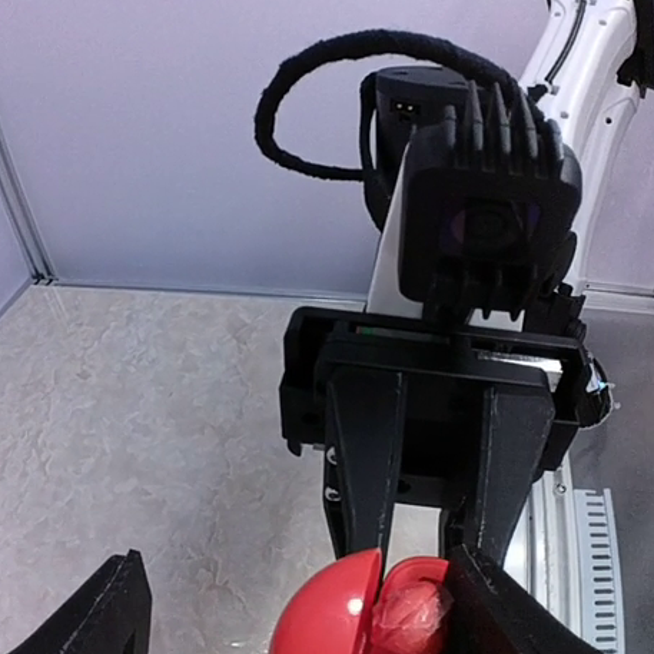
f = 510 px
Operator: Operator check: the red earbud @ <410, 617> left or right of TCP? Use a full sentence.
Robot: Horizontally, the red earbud @ <410, 617> is offset from the gripper to the right.
